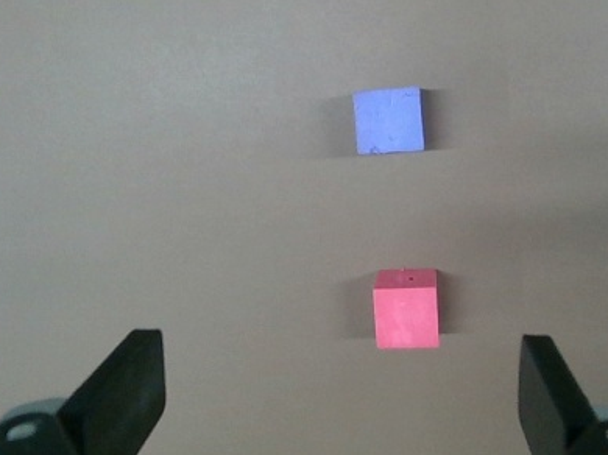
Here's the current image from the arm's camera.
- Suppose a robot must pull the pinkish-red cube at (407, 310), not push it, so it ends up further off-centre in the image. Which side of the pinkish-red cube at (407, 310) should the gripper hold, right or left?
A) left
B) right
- B) right
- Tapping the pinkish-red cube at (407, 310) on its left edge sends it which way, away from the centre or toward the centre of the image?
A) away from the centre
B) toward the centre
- A) away from the centre
